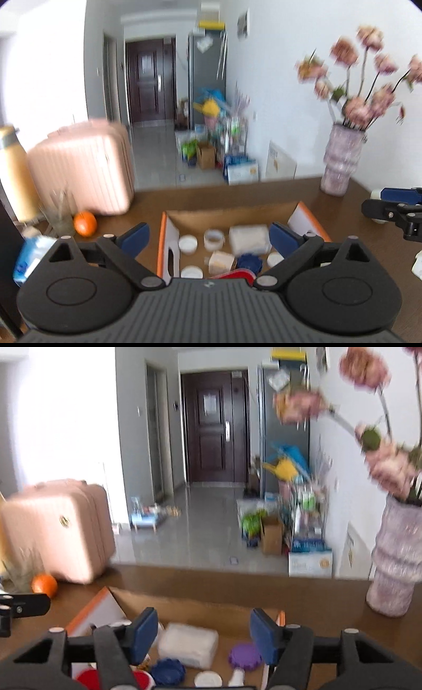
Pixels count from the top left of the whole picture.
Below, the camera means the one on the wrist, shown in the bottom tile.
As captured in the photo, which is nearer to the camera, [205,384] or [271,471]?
[271,471]

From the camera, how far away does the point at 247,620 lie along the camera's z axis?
0.418m

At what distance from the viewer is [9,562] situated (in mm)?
552

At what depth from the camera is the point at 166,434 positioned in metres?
3.949

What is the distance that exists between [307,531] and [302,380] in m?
1.683

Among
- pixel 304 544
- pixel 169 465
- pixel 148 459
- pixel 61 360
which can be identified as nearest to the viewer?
pixel 304 544

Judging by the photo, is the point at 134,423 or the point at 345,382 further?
the point at 134,423

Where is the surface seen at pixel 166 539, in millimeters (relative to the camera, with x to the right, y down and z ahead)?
(-454, 204, 2725)

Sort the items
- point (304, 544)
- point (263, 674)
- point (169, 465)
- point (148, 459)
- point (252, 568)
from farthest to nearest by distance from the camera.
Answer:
point (169, 465), point (148, 459), point (252, 568), point (304, 544), point (263, 674)

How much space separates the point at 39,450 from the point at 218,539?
2465 millimetres

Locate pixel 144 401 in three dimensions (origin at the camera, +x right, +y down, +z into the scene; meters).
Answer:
(-0.832, -1.522, 3.167)

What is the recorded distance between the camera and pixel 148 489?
3506mm

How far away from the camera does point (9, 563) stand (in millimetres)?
553

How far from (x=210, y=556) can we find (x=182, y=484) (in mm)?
2771

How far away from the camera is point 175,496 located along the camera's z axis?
4236 millimetres

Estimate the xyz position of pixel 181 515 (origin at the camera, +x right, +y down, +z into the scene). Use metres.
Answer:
(-0.373, -0.043, 3.393)

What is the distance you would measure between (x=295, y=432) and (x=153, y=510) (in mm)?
1847

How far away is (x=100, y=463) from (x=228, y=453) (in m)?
2.470

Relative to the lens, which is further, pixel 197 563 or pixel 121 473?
pixel 121 473

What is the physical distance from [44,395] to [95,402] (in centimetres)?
80.6

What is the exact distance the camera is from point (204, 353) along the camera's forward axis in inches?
159.72

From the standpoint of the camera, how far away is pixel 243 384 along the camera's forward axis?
13.670 ft

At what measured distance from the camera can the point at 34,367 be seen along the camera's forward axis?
244.2 centimetres
